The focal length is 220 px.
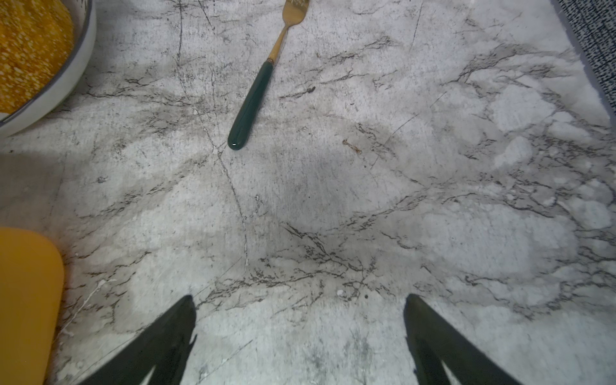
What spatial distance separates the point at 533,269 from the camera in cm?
16.5

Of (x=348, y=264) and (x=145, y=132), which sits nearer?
(x=348, y=264)

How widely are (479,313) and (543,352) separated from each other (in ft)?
0.150

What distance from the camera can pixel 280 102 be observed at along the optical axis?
202 mm

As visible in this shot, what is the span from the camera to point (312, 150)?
0.624 ft

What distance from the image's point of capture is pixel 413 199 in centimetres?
17.9

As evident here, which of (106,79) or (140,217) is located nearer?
(140,217)

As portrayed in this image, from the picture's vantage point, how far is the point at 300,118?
0.649 ft

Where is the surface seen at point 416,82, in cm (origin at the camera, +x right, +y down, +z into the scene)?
(11.2, -9.3, 20.6)

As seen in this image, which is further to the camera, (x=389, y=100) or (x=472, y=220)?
(x=389, y=100)

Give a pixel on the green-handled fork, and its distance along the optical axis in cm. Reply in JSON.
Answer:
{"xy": [253, 96], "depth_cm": 19.2}

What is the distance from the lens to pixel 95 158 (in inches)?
7.46

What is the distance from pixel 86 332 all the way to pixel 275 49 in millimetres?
265

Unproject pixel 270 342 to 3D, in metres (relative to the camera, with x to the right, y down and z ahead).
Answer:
(-0.021, 0.104, 0.155)

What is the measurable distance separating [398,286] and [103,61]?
1.089ft

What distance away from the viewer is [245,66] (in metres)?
0.212

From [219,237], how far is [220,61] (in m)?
0.160

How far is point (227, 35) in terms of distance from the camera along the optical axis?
8.71 inches
